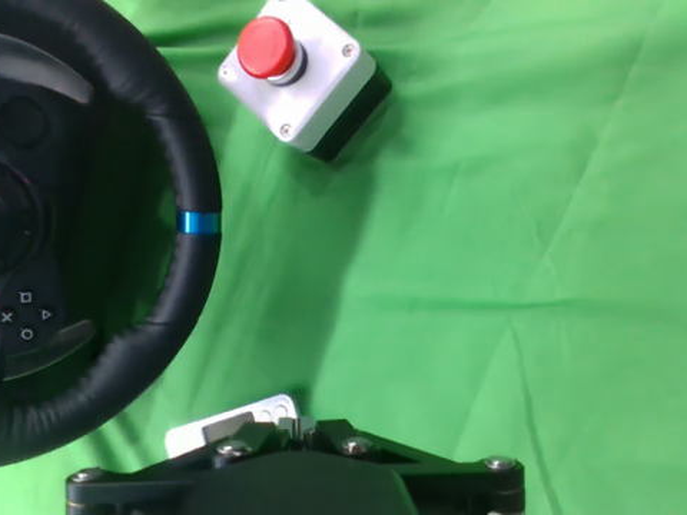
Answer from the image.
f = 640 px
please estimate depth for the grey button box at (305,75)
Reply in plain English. The distance between the lens and the grey button box at (305,75) is 38.1 centimetres.
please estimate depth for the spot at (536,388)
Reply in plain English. The distance between the lens and the spot at (536,388) is 39.0 centimetres.
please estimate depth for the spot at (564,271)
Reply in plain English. The distance between the lens and the spot at (564,271) is 38.9 centimetres.
